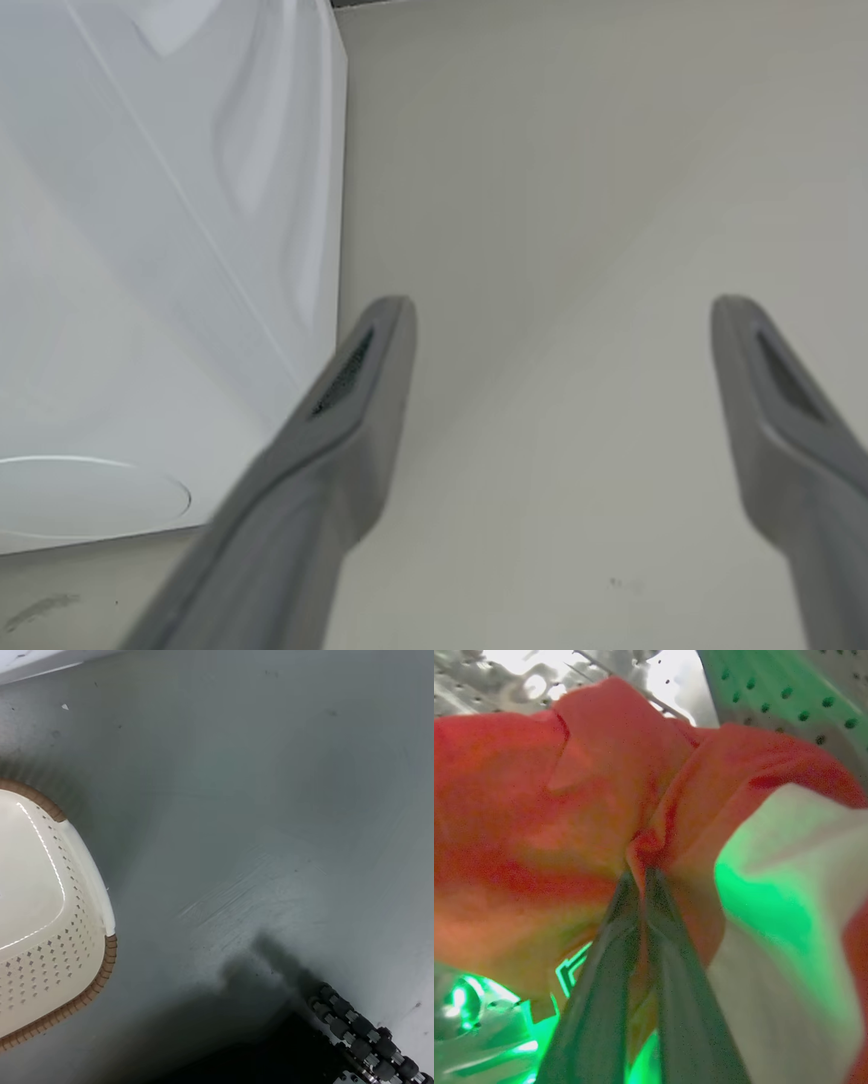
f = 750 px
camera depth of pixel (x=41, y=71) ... 24 cm
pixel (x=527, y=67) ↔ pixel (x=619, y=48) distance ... 9 cm
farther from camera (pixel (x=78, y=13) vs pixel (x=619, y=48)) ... Pixel (x=619, y=48)
